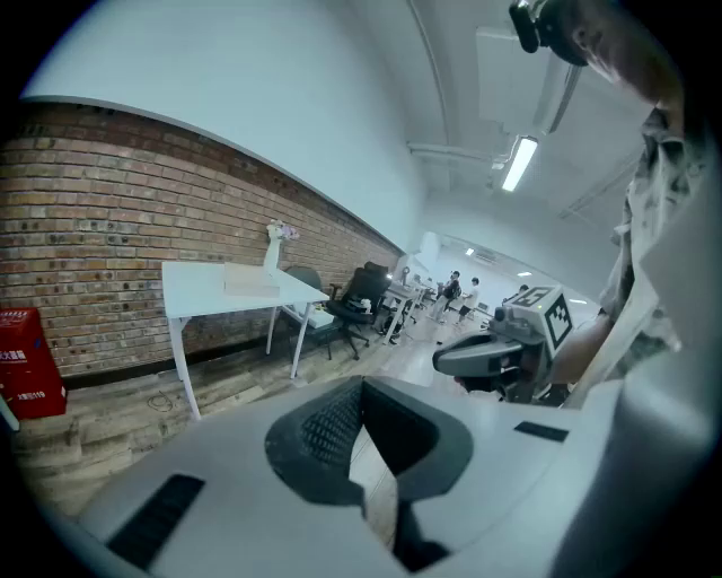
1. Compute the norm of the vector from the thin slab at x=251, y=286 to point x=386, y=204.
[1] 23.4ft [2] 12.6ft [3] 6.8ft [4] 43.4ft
[3] 6.8ft
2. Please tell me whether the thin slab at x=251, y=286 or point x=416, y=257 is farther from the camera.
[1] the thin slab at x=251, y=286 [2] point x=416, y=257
[2] point x=416, y=257
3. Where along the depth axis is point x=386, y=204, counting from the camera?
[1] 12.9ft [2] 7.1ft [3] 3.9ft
[2] 7.1ft
